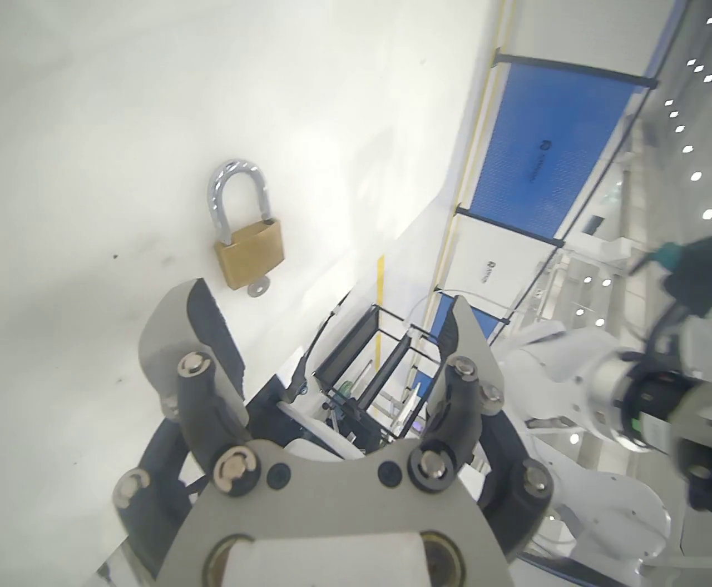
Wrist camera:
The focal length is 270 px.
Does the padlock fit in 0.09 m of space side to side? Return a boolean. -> True
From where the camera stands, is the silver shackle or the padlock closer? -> The silver shackle
